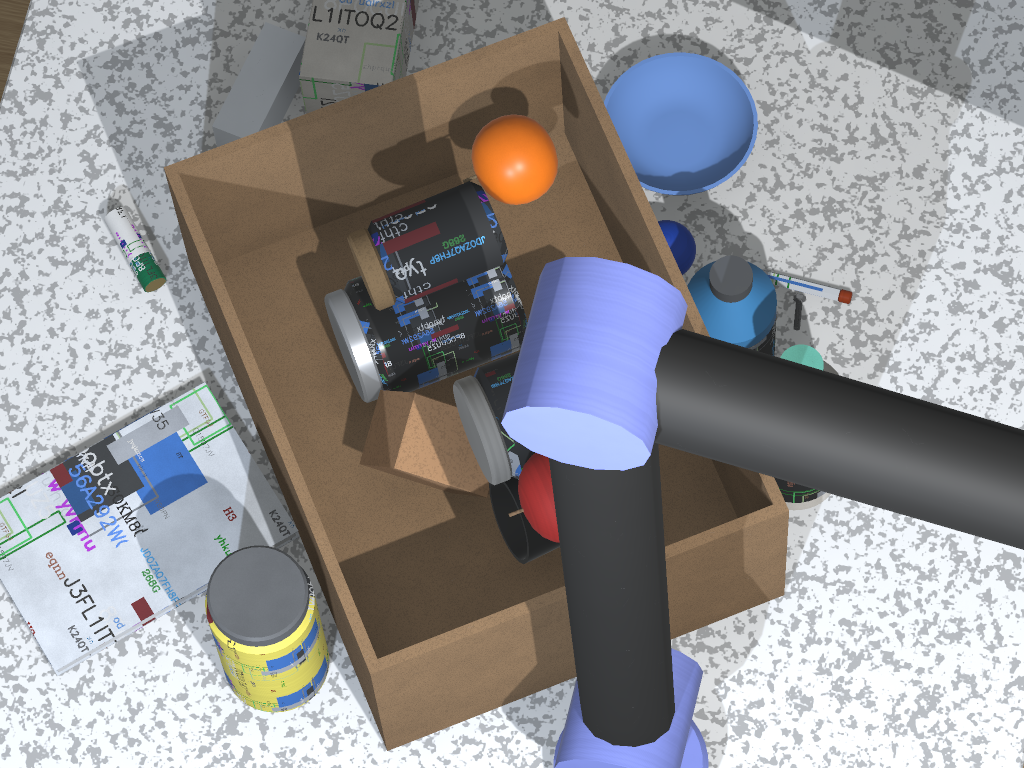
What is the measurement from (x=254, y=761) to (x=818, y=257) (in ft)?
1.808

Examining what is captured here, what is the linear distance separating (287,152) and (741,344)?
34.6cm

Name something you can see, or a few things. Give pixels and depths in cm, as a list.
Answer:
- bowl (683,122): 318.3 cm
- battery (135,249): 314.6 cm

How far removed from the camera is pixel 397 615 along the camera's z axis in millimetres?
3048

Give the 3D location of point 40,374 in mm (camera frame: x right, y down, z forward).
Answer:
(-341, -7, 3132)

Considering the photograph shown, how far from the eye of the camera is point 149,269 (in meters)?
3.140

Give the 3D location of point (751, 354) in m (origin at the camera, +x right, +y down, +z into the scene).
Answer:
(0.128, -0.016, 2.313)

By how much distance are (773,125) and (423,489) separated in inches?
15.03

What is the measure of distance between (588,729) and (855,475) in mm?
574

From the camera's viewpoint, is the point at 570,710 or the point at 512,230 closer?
the point at 570,710

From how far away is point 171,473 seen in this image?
3086mm

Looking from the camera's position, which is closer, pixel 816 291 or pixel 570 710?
pixel 570 710

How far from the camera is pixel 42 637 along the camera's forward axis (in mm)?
3043

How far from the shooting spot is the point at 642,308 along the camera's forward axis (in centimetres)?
228.4

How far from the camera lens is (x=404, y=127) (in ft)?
10.083

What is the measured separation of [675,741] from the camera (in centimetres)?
285.1

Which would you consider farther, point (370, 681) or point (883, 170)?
point (883, 170)

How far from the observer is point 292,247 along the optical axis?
3159mm
